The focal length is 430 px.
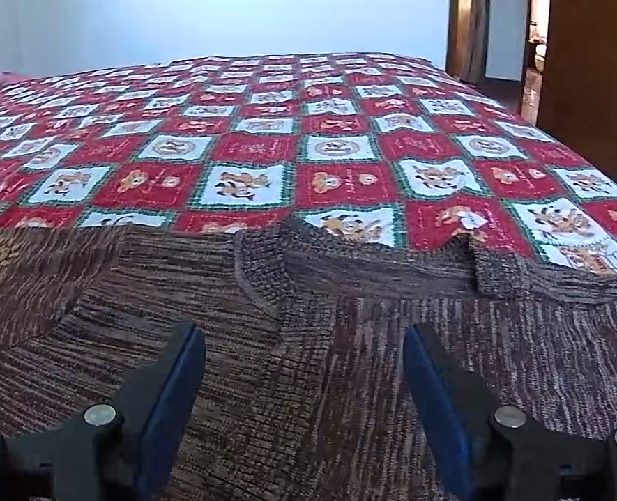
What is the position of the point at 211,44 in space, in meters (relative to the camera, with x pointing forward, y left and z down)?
(1.992, 0.501, -1.059)

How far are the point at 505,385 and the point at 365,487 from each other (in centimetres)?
8.3

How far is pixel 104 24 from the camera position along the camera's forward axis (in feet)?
6.14

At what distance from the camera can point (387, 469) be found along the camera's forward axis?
0.510ft

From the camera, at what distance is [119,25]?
6.182ft

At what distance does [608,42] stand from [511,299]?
2338 millimetres

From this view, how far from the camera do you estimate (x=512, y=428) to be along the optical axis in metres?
0.07

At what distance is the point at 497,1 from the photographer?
3296mm

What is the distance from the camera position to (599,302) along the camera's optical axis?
0.21m

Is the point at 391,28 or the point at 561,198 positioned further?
the point at 391,28

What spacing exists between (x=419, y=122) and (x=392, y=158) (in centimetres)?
15.6

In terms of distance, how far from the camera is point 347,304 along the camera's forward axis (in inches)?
9.64

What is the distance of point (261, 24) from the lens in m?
1.96

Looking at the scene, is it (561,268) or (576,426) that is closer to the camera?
(576,426)

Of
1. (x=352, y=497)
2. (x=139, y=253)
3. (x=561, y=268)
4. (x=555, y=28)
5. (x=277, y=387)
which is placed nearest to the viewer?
(x=352, y=497)

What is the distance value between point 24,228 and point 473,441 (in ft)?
1.23

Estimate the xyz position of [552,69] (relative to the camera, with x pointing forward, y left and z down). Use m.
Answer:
(2.245, -1.575, -1.130)

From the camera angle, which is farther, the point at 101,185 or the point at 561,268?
the point at 101,185

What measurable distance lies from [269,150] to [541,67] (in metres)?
4.11

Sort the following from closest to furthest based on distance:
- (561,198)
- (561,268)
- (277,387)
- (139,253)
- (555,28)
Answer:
(277,387) < (561,268) < (139,253) < (561,198) < (555,28)

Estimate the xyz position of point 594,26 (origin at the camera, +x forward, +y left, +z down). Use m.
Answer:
(1.740, -1.601, -1.206)

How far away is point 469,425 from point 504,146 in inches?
19.35

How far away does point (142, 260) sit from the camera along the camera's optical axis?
27.6 centimetres
